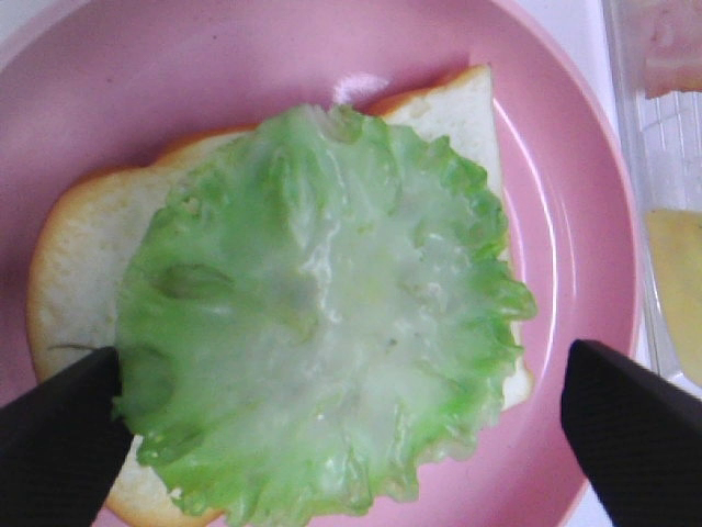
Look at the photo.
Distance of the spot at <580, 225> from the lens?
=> Approx. 18.7 cm.
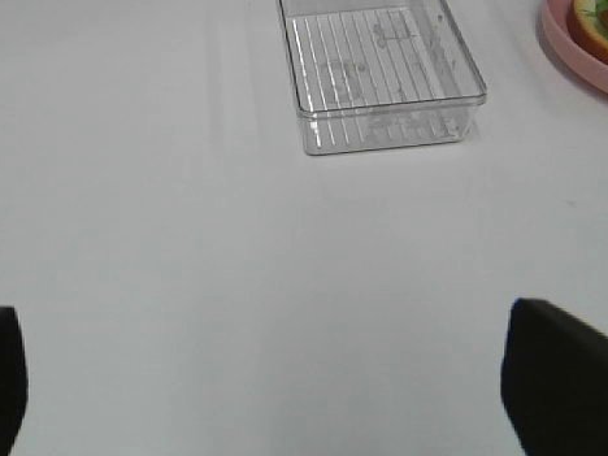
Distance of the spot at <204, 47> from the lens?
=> Approx. 55.2 cm.
